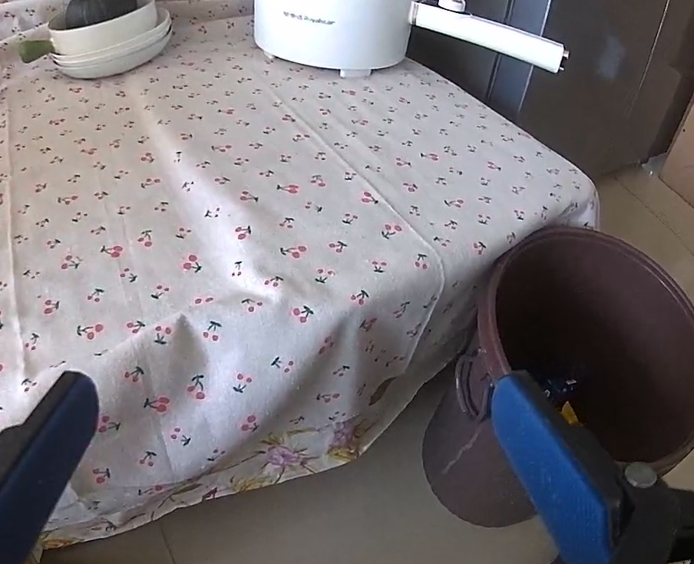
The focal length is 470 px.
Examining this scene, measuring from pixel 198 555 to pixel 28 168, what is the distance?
1.479 ft

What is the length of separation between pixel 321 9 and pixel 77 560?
70.5 cm

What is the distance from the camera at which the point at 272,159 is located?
40.2 centimetres

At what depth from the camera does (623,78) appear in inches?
28.88

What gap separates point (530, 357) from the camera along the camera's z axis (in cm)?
56.6

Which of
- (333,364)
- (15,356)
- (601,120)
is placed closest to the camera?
(15,356)

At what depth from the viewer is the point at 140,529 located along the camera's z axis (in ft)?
1.488

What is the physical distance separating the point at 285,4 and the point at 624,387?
603 mm

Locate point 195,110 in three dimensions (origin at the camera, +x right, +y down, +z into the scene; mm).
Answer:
(-156, -178, 450)

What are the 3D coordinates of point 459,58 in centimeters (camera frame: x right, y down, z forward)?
(19.4, -36.3, 70.5)

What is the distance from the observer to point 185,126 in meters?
0.424

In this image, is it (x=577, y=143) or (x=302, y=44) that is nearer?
(x=302, y=44)

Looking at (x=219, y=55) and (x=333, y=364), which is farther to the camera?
(x=219, y=55)

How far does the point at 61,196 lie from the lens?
354mm

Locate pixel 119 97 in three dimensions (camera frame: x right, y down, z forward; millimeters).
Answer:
(-262, -214, 472)

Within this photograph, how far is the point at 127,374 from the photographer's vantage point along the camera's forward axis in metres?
0.254

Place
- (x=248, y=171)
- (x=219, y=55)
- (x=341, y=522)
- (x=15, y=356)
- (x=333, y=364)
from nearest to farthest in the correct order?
(x=15, y=356) < (x=333, y=364) < (x=248, y=171) < (x=341, y=522) < (x=219, y=55)

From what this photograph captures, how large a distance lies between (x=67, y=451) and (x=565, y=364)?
0.574 metres

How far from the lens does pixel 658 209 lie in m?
0.985

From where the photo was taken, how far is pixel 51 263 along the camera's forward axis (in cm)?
30.4

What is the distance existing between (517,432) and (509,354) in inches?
19.41

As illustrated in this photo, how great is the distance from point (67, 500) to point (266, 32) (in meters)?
0.555

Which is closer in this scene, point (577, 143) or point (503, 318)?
point (503, 318)
